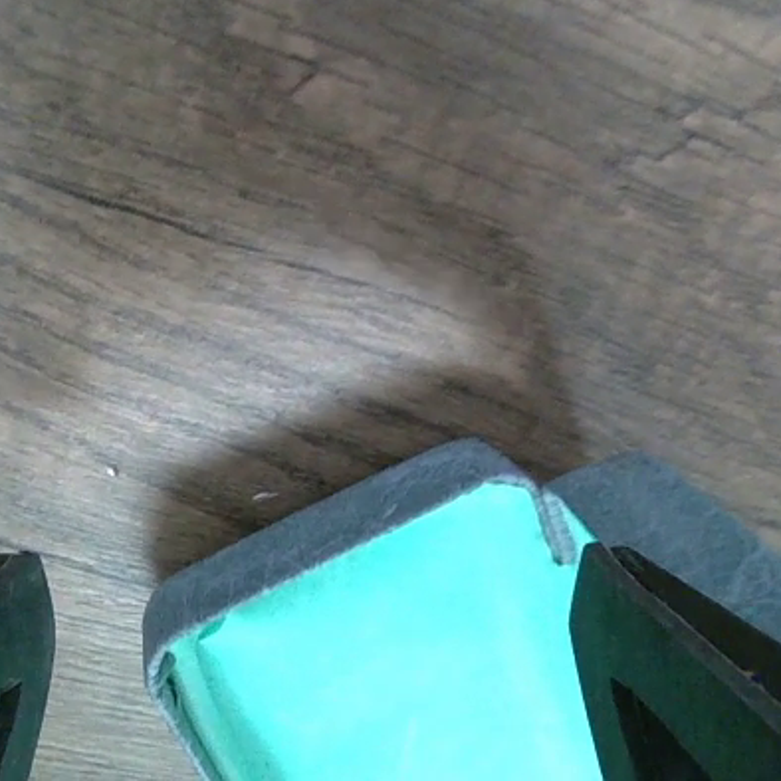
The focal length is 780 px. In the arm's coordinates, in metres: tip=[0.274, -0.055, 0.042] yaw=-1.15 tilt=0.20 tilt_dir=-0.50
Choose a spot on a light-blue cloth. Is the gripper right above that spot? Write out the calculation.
Light-blue cloth: pixel (413, 661)
Going straight down, the gripper lands at: (277, 454)
Gap right in the image ~ 0.024 m
Gap up in the image ~ -0.042 m
Image right, in the arm's axes = (cos(yaw), sin(yaw)) = (cos(-1.15), sin(-1.15)) = (0.408, -0.913)
Image up, in the arm's axes = (-sin(yaw), cos(yaw)) = (0.913, 0.408)
Move = gap right * image right + gap up * image up = 0.024 * (0.408, -0.913) + (-0.042) * (0.913, 0.408) = (-0.029, -0.039) m
New position = tip + move = (0.274, -0.055) + (-0.029, -0.039) = (0.245, -0.094) m
Distance to move = sqrt((-0.029)**2 + (-0.039)**2) = 0.049 m
Lined up (within 0.02 m)? 0.049 >= 0.02, so no
